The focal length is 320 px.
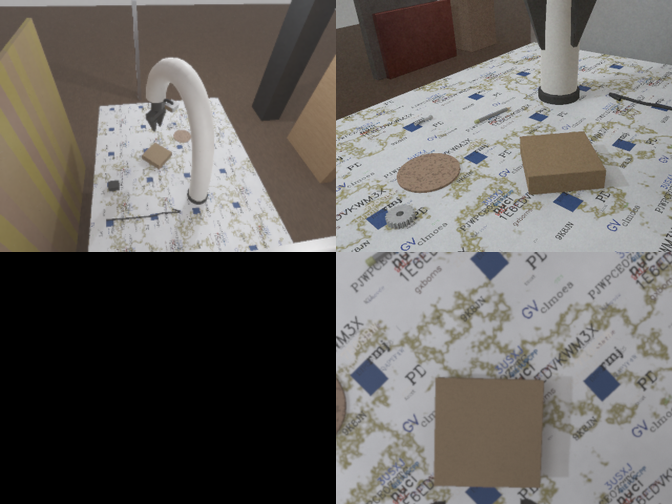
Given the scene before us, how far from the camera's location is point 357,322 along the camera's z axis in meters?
0.326

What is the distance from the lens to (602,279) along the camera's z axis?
0.346 m

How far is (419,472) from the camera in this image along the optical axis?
1.095 ft

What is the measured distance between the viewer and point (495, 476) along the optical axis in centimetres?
30.8

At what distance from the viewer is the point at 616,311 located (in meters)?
0.348

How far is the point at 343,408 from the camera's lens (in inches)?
12.69

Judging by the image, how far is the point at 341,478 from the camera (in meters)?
0.327

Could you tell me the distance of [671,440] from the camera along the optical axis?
355 mm

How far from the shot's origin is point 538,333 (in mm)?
341

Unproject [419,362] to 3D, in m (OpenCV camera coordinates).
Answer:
(-0.090, -0.016, 0.332)
